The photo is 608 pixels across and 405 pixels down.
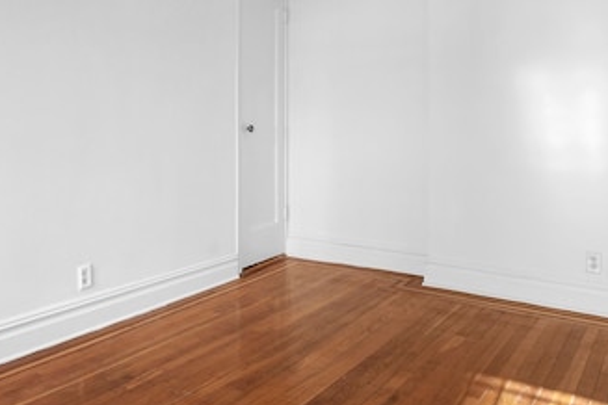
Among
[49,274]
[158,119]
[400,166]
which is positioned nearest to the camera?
[49,274]

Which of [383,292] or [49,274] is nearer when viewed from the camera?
[49,274]

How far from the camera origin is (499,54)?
12.2ft

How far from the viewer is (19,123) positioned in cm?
261

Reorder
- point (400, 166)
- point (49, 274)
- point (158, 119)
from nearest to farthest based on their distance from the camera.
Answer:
point (49, 274) < point (158, 119) < point (400, 166)

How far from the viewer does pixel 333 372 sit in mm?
2711

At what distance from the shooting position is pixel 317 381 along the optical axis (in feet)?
8.57

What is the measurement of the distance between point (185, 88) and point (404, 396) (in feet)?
6.98

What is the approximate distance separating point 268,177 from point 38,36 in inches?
87.5

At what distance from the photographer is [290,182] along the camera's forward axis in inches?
188

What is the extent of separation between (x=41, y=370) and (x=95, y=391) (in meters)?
0.35

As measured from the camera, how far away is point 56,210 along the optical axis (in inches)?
112

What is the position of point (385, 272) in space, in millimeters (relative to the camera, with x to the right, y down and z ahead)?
(561, 474, 4397)

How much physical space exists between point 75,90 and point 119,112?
0.32 meters

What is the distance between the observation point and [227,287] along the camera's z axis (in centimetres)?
399

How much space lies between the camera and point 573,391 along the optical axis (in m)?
2.63

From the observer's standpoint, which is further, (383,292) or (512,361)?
(383,292)

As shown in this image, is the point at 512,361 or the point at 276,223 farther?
the point at 276,223

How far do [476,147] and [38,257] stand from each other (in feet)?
8.68

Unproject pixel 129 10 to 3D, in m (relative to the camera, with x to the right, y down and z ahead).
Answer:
(-0.97, -1.06, 3.12)

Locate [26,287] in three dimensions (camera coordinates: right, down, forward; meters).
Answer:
(-1.30, 0.39, 2.75)

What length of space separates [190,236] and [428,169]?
163cm

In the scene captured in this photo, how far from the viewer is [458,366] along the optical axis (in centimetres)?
282
